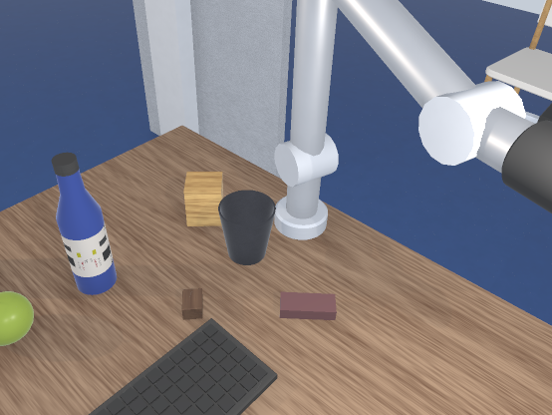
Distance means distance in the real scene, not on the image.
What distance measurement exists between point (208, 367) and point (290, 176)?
12.40 inches

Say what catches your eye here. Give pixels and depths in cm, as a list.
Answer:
- block (192,303): 72.5 cm
- bottle (83,229): 67.9 cm

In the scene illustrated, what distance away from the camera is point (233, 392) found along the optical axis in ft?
2.071

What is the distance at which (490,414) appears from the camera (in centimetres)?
63.8

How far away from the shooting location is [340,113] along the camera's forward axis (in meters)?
2.644

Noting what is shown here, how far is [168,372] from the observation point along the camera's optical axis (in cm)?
65.2

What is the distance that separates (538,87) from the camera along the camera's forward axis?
1939mm

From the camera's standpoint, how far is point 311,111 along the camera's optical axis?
726 mm

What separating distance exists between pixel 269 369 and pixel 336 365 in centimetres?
9.5

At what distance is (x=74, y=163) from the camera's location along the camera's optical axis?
0.634 metres

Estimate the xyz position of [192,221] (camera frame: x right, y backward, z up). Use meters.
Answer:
(-0.148, -0.880, -0.025)

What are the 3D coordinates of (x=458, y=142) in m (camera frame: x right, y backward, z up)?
(0.183, -0.486, 0.065)

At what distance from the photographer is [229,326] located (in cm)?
72.7

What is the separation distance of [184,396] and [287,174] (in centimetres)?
36.3

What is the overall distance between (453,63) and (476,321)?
1.371ft
